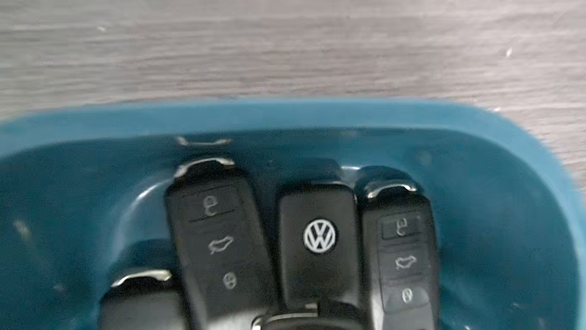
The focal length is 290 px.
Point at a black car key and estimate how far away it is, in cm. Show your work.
Position in the image: (212, 209)
Edge pixels: (180, 262), (265, 241)
Apparent size = sqrt((265 - 180)^2 + (262 - 241)^2) = 88 px
True size ≈ 3.0 cm
Distance = focal length * true size / apparent size = 290 * 3.0 / 88 = 9.9 cm
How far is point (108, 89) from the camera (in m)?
0.109
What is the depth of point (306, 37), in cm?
11.7
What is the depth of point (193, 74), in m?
0.113
